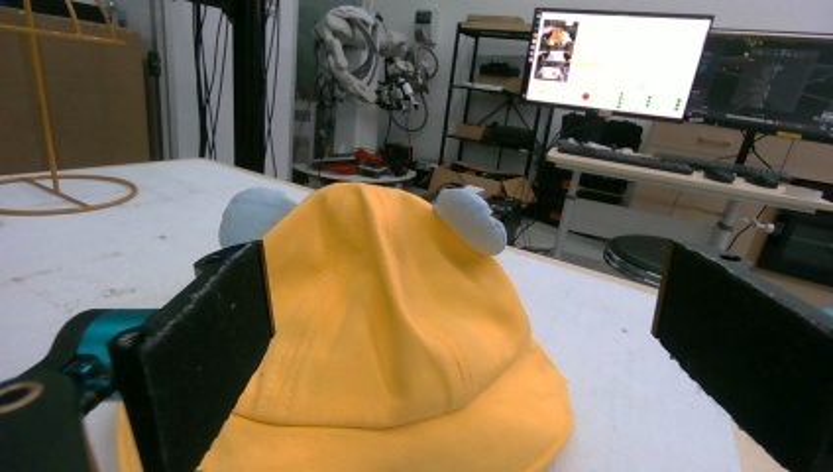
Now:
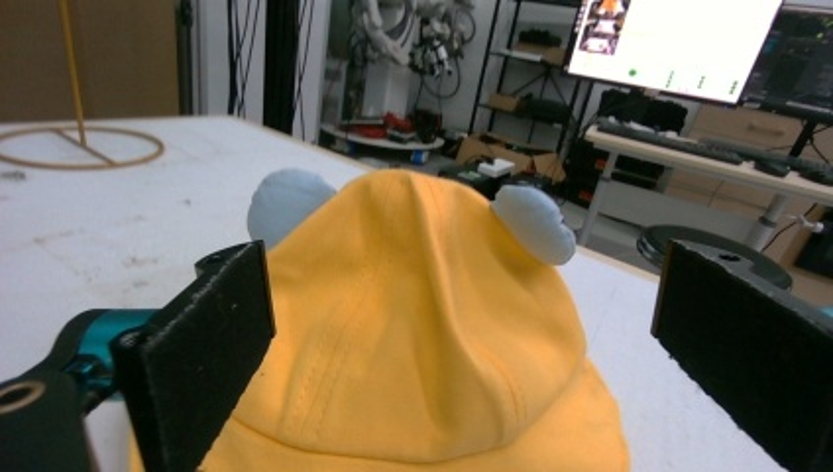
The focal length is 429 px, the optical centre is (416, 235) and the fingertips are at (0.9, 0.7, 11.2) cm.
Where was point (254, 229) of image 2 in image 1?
[225, 241]
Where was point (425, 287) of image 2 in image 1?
[378, 281]
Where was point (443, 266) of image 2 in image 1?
[391, 260]
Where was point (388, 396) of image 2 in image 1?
[348, 373]
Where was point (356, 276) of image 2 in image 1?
[318, 276]
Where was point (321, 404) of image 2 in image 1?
[290, 383]
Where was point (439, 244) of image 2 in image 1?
[387, 242]
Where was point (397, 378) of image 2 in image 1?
[356, 357]
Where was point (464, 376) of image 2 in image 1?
[414, 350]
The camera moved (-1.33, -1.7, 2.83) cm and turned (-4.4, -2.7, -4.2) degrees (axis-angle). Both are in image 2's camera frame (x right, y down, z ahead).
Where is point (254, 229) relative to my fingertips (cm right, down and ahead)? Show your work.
In image 1: (225, 241)
Lens distortion: small
Corrected for the turn = (225, 241) rotated by (4.4, 2.7, 4.2) degrees = (249, 195)
Parallax in y = 195 - 229 = -34 px
Pixels from centre = 195 - 235 = -40 px
Depth = (focal length * move down - pixels from centre * move ahead) / parallax = (429 * (-1.7) - (-40) * 2.83) / (-34) = (-729.3 - (-113.2)) / (-34) = -616.1 / (-34) = 18.1 cm
Right of the camera = (x - centre x) * depth / focal length = (254 - 416) * 18.1 / 429 = -6.8 cm
Down from the camera = (y - centre y) * depth / focal length = (229 - 235) * 18.1 / 429 = -0.3 cm
From the fingertips = (right, down, depth) - fingertips = (-6.8, -0.3, 18.1) - (0.9, 0.7, 11.2) = (-7.7, -1.0, 6.9) cm
Between the fingers? no
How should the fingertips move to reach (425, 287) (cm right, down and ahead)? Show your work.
In image 1: (378, 281)
Lens distortion: small
Corrected for the turn = (378, 281) rotated by (4.4, 2.7, 4.2) degrees = (396, 246)
Parallax in y = 246 - 287 = -41 px
Pixels from centre = 246 - 235 = 11 px
Depth = (focal length * move down - pixels from centre * move ahead) / parallax = (429 * (-1.7) - 11 * 2.83) / (-41) = (-729.3 - 31.13) / (-41) = -760.43 / (-41) = 18.5 cm
Right of the camera = (x - centre x) * depth / focal length = (425 - 416) * 18.5 / 429 = 0.4 cm
Down from the camera = (y - centre y) * depth / focal length = (287 - 235) * 18.5 / 429 = 2.2 cm
From the fingertips = (right, down, depth) - fingertips = (0.4, 2.2, 18.5) - (0.9, 0.7, 11.2) = (-0.5, 1.5, 7.3) cm
Between the fingers? no
